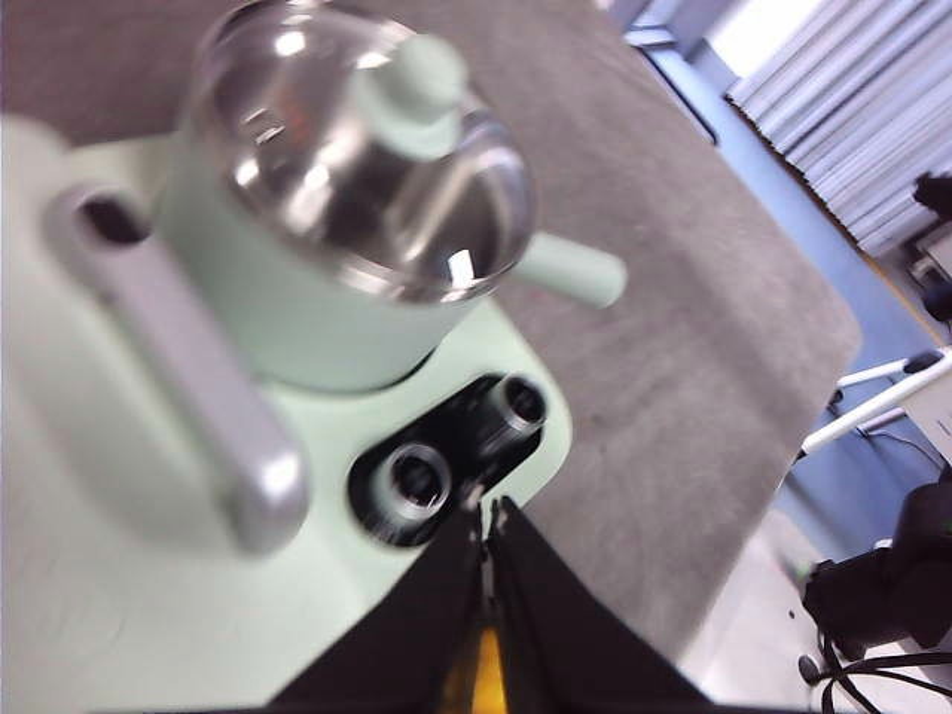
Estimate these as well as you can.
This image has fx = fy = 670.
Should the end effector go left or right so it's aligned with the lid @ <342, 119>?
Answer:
Left.
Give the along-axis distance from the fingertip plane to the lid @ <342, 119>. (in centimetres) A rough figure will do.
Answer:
~19 cm.
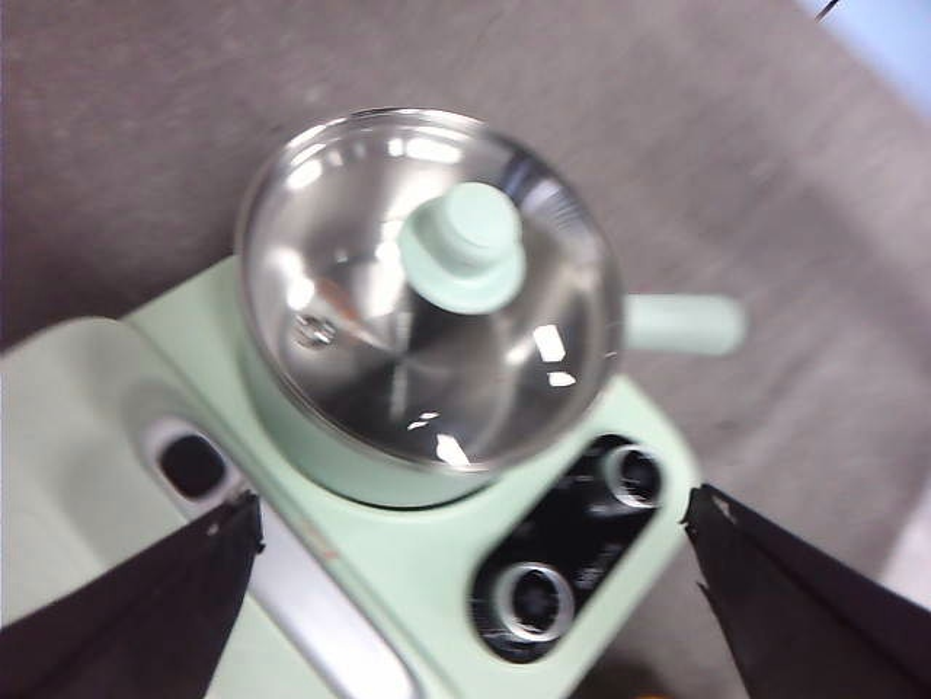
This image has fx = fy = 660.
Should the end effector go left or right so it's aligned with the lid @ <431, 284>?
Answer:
Left.
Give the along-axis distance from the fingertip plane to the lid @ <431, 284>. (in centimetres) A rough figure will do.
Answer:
~13 cm.
